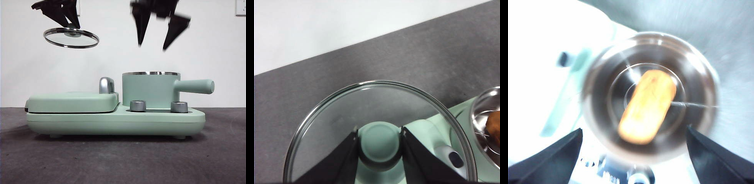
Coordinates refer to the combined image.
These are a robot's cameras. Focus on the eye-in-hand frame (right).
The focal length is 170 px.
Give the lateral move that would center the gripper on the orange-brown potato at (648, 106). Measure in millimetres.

15mm right.

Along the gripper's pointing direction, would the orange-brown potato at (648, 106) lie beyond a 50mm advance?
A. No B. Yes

B

